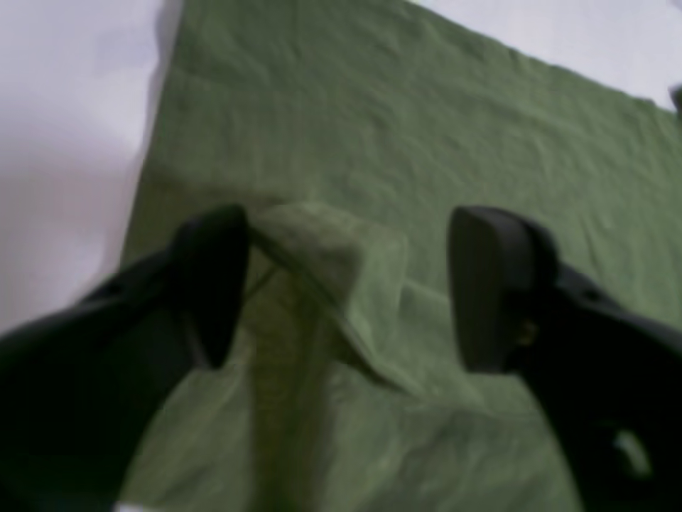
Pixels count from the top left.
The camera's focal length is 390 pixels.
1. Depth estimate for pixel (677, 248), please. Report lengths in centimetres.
28.1 centimetres
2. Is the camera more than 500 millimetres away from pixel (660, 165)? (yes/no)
no
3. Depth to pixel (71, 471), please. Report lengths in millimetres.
63 millimetres
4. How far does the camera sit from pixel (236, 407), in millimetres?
155 millimetres
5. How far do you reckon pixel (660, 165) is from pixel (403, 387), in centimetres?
29.6 centimetres
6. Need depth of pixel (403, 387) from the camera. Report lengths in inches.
7.1 inches
